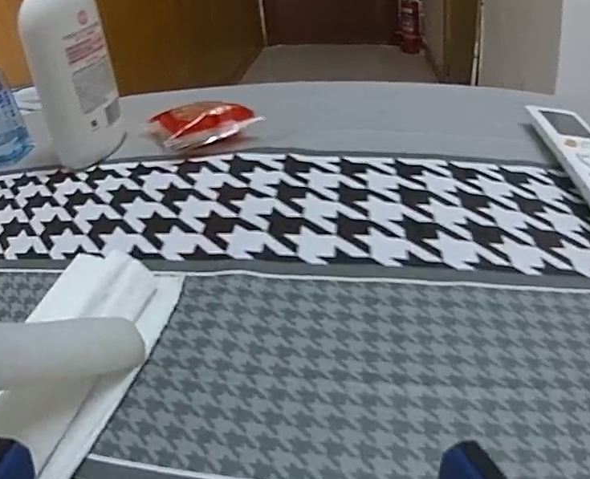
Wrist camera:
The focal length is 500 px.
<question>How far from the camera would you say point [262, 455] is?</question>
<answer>Approx. 0.152 metres.</answer>
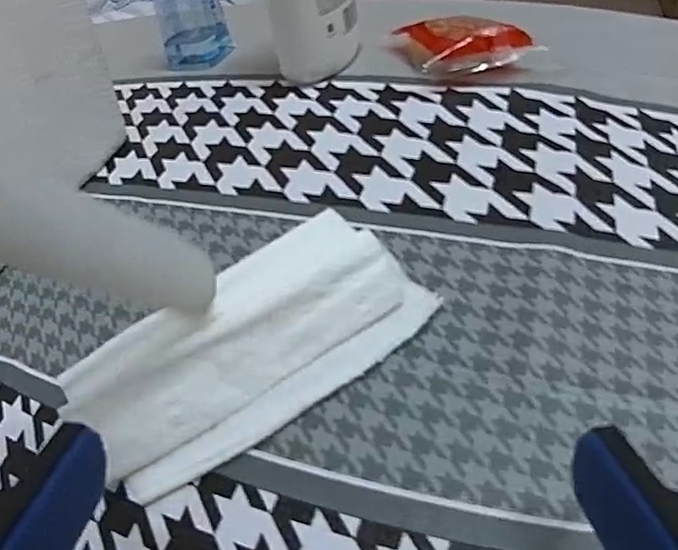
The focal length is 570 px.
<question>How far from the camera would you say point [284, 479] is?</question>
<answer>Approx. 0.153 metres.</answer>
